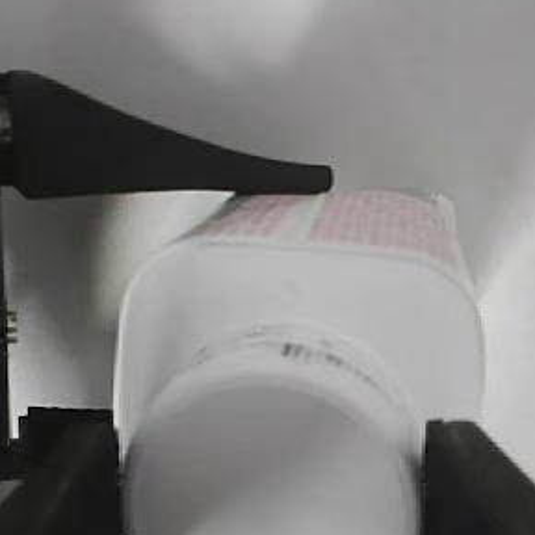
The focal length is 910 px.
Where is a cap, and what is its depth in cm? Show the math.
Position in the image: (270, 513)
Opposite edges: (125, 483), (417, 483)
Size in the image = 417 - 125 = 292 px
Actual size: about 3.7 cm
Depth = focal length * actual size / size in the image = 910 * 3.7 / 292 = 11.5 cm
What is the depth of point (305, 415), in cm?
11.3
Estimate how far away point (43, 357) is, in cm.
25.2
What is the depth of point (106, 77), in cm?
22.7
